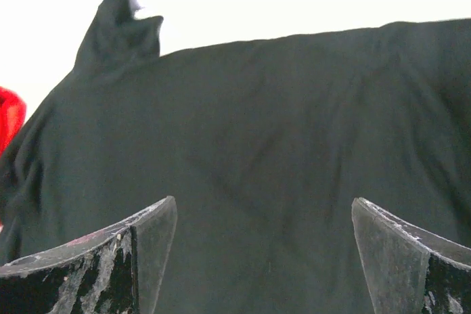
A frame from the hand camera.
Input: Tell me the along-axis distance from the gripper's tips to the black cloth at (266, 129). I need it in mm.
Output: 173 millimetres.
